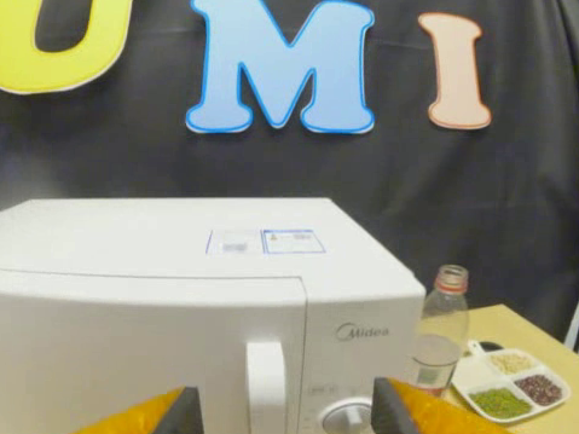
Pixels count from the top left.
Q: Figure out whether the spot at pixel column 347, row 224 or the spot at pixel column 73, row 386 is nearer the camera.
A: the spot at pixel column 73, row 386
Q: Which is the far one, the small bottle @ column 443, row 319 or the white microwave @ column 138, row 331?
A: the small bottle
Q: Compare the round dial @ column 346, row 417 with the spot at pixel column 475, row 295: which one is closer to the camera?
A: the round dial @ column 346, row 417
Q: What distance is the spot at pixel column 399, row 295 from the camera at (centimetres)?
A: 22.1 centimetres
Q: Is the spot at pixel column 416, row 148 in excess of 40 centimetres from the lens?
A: yes
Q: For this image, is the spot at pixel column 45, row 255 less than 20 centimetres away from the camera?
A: no
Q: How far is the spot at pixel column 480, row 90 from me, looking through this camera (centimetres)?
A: 79.3 centimetres
